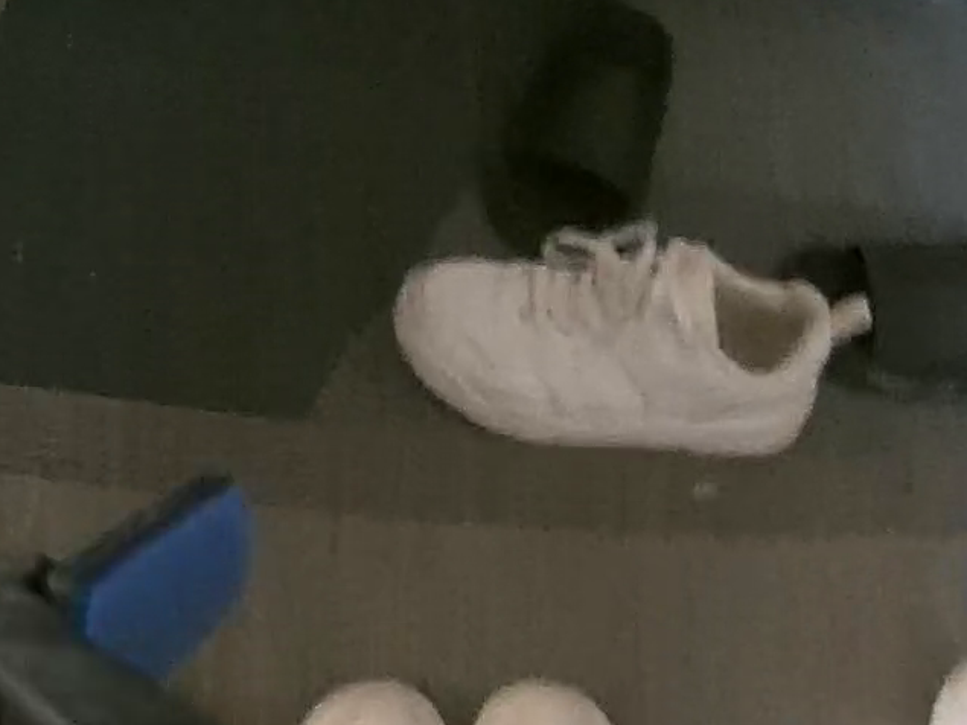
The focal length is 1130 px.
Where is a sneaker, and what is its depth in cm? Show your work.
Pixel: (619, 340)
Edges: (395, 322), (832, 349)
Span in pixels = √((832 − 395)² + (349 − 322)²) = 438 px
Physical span ≈ 27.8 cm
Distance = focal length × physical span / span in pixels = 1130 × 27.8 / 438 = 71.7 cm
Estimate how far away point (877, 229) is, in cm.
93.5
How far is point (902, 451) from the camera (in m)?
0.802
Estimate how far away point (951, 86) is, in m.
1.081
